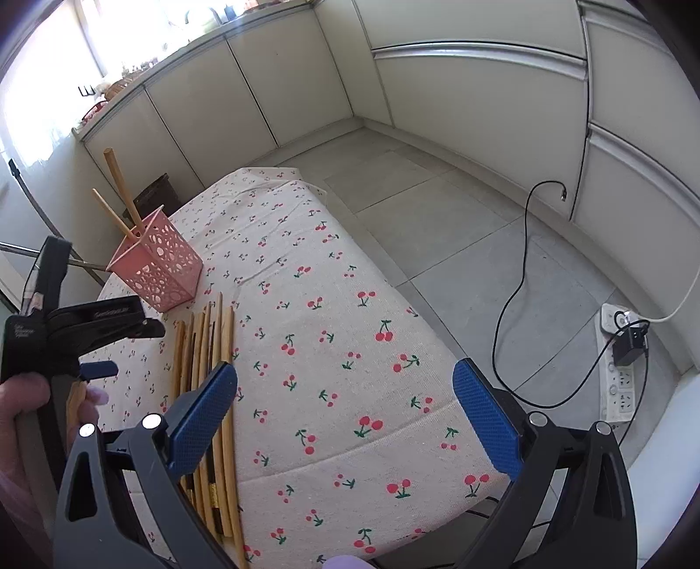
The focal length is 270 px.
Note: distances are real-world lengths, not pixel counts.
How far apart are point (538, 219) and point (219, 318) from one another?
68.6cm

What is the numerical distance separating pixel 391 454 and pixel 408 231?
0.561 m

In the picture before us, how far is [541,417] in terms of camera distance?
62 millimetres

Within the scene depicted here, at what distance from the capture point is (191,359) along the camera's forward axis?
229mm

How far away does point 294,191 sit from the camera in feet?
1.224

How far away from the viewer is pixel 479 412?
3.23 inches

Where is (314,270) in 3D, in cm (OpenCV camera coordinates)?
(-2.8, -1.8, 24.9)

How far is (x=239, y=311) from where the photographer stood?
0.813ft

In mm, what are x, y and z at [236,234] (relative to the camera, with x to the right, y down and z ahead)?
(-150, -76, 346)

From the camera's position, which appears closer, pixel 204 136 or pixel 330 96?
pixel 204 136

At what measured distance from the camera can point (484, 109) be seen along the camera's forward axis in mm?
440

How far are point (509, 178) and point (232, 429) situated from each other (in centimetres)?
68.6

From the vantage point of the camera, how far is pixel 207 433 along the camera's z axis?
76mm

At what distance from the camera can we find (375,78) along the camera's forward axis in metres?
0.745

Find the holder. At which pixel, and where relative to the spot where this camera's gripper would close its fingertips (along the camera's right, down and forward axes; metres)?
(160, 267), offset (-0.204, -0.061, 0.116)

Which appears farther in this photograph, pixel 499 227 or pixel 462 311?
pixel 499 227

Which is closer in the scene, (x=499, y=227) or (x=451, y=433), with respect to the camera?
(x=451, y=433)

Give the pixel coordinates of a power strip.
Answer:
(623, 391)

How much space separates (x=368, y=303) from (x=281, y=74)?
120.0 cm
